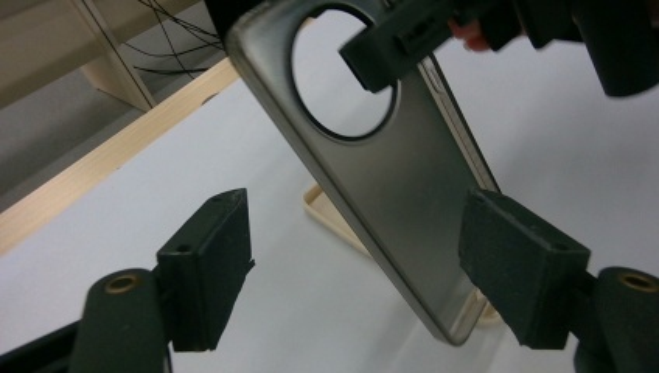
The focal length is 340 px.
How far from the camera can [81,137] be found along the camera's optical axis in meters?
1.633

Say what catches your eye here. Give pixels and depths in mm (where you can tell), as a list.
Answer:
- clear case [412, 185]
- dark case [389, 179]: 147 mm

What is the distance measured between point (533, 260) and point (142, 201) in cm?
33.7

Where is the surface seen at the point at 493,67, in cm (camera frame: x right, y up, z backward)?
(18.6, 13.5, -38.0)

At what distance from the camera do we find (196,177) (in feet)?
1.099

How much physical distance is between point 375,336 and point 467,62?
1.072ft

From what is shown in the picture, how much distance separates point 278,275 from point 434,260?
129 mm

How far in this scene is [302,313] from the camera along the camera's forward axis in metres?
0.232

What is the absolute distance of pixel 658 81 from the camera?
0.569ft

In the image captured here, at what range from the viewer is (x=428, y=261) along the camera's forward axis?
163 mm

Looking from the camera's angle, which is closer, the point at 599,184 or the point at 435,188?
the point at 435,188

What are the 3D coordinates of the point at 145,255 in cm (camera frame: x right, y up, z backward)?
(-15.4, -5.8, -28.1)

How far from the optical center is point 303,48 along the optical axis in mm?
469

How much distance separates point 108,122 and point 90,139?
0.128m

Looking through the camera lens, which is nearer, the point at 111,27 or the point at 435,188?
the point at 435,188

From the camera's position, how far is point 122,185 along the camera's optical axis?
342mm

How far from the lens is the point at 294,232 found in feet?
0.909

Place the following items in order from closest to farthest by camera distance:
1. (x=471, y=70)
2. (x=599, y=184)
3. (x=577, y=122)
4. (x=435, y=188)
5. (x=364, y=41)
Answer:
(x=364, y=41) → (x=435, y=188) → (x=599, y=184) → (x=577, y=122) → (x=471, y=70)
